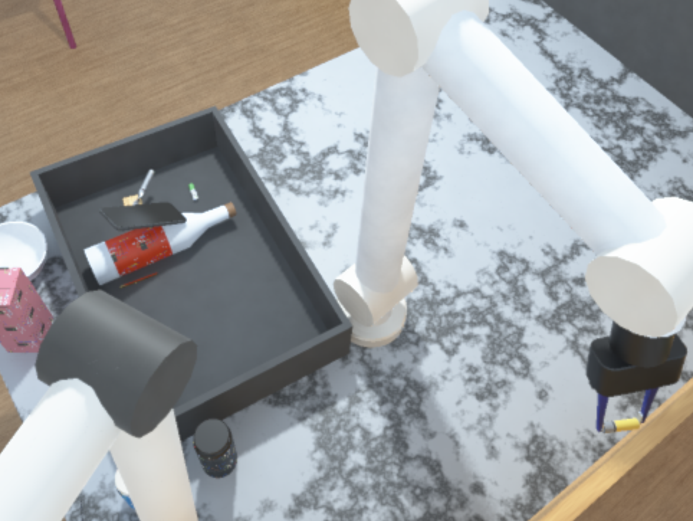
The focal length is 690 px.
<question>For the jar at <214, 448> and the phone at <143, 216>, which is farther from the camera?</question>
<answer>The phone.</answer>
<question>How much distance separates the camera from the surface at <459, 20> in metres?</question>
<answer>0.71m.</answer>
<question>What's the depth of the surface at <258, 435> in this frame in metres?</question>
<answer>1.26m.</answer>
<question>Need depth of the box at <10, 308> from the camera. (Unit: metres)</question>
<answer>1.16m.</answer>
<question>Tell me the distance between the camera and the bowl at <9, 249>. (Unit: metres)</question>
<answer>1.41m.</answer>
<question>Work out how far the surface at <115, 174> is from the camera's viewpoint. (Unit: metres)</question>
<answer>1.49m.</answer>
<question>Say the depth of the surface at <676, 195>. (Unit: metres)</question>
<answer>1.59m.</answer>
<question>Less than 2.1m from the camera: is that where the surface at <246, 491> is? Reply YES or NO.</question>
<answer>YES.</answer>
